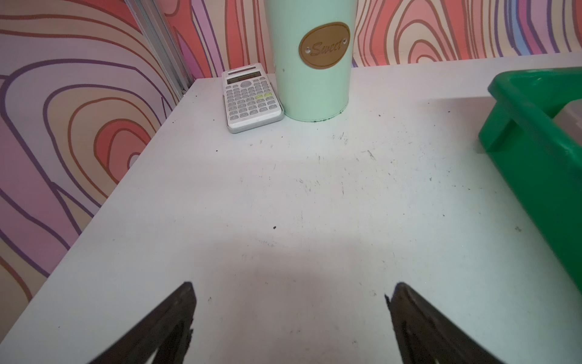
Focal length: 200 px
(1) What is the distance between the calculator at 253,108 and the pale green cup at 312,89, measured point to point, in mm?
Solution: 92 mm
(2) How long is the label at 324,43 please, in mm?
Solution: 57 mm
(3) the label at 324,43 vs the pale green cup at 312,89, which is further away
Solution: the pale green cup
